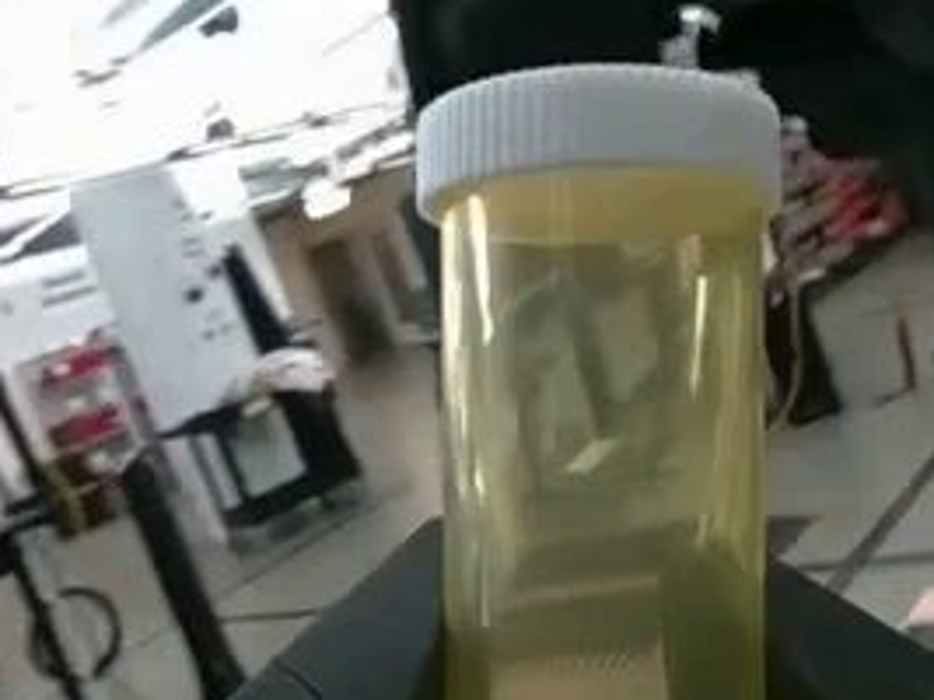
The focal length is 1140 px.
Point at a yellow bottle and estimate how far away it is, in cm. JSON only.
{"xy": [596, 169], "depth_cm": 8.0}
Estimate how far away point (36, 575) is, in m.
3.223
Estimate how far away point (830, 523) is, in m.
3.446
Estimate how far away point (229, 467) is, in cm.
550.2
